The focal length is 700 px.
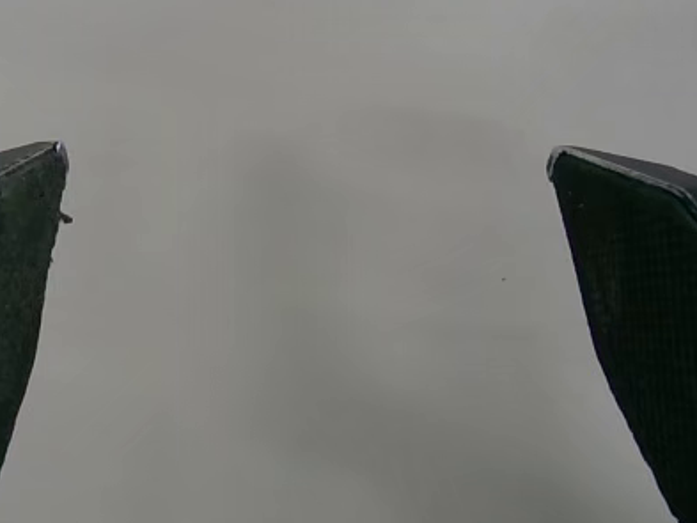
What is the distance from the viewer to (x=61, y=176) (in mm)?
94

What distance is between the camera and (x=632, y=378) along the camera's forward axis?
0.276 ft

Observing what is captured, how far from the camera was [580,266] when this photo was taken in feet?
0.32

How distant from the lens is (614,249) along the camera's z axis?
0.09m

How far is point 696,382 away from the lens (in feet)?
0.24

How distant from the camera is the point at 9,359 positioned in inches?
2.91

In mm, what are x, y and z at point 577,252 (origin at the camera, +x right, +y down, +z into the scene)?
(30, -1, 97)

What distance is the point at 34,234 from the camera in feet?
0.27

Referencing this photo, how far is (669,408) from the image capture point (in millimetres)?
77

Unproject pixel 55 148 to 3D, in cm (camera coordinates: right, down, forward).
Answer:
(-4.1, -1.6, 9.3)

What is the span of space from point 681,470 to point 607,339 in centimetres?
1.8

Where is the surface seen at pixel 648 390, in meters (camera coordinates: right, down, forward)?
(0.033, 0.014, 0.081)

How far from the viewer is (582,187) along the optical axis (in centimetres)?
9.3
